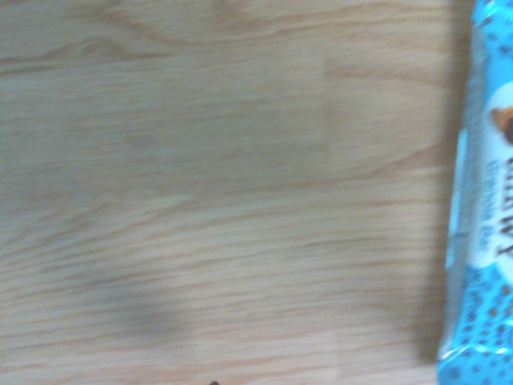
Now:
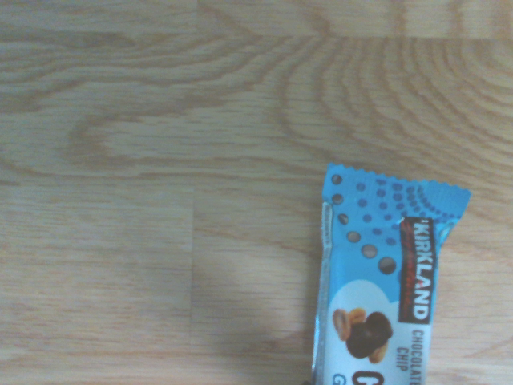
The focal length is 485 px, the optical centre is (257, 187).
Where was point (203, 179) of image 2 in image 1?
[326, 28]
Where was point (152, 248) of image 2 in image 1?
[288, 94]
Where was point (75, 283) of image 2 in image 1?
[226, 132]
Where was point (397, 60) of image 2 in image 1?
out of view
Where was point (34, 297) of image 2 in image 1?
[192, 148]
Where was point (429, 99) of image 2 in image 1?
out of view
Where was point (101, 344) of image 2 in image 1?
[253, 182]
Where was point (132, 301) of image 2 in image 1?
[276, 142]
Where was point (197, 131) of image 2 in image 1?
out of view
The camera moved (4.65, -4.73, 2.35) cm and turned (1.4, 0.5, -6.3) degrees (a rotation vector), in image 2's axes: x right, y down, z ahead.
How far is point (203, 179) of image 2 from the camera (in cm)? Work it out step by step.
Same point in image 1: (326, 28)
Lens distortion: small
Without the rotation = (326, 28) rotated by (-1.4, -0.5, 6.3) degrees = (337, 49)
Shift in x = 337 − 203 = 134 px
Pixels from centre = 337 − 257 = 80 px
Depth = (focal length × move right − pixels from centre × move ahead) / shift = (485 × 4.65 − 80 × 2.35) / 134 = (2255.25 − 188) / 134 = 2067.25 / 134 = 15.4 cm
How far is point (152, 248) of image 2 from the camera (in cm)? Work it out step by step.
Same point in image 1: (288, 94)
Lens distortion: small
Without the rotation = (288, 94) rotated by (-1.4, -0.5, 6.3) degrees = (293, 110)
Shift in x = 293 − 152 = 141 px
Pixels from centre = 293 − 257 = 36 px
Depth = (focal length × move right − pixels from centre × move ahead) / shift = (485 × 4.65 − 36 × 2.35) / 141 = (2255.25 − 84.6) / 141 = 2170.65 / 141 = 15.4 cm
